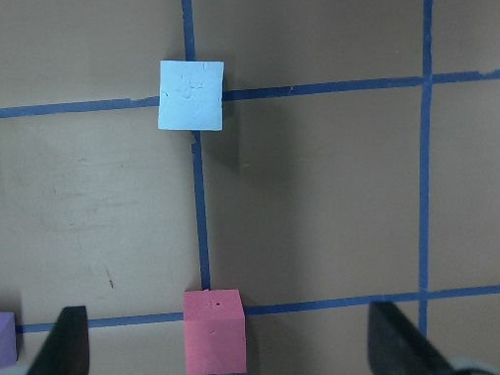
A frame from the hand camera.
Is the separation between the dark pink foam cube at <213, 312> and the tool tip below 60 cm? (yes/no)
yes
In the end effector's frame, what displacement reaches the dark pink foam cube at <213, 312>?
1.0 cm to the right, 14.1 cm down and 28.9 cm forward
